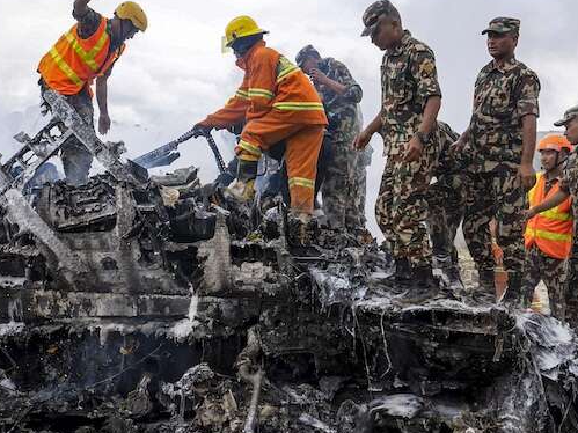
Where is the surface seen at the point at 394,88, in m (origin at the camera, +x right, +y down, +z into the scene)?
(0.77, -0.96, 5.62)

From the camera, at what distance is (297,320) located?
4.65m

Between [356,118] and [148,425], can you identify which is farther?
[356,118]

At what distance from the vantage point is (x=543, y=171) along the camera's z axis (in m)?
7.84

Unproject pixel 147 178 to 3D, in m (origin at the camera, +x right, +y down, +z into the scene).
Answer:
(-1.12, -0.30, 5.69)

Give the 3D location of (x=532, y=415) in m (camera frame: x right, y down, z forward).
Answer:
(1.30, 1.07, 4.07)

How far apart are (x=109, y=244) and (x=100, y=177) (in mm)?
511

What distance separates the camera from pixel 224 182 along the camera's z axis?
709cm

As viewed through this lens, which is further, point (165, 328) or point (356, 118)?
point (356, 118)

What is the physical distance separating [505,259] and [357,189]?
2.16 meters

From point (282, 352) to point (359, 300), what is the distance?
61 cm

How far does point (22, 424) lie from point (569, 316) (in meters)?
4.55

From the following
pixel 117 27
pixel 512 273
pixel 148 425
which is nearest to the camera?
pixel 148 425

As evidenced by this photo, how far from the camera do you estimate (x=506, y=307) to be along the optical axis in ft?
14.3

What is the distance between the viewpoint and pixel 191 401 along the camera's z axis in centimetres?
430

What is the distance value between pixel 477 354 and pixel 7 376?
10.5ft

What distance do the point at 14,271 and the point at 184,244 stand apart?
4.71 ft

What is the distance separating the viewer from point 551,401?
4.22 m

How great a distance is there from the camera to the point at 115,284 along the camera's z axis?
15.9 ft

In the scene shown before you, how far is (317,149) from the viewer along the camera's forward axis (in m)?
6.19

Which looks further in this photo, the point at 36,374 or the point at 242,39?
the point at 242,39

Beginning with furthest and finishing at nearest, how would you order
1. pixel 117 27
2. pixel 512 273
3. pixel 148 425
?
pixel 117 27 > pixel 512 273 > pixel 148 425

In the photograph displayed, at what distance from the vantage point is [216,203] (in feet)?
17.5
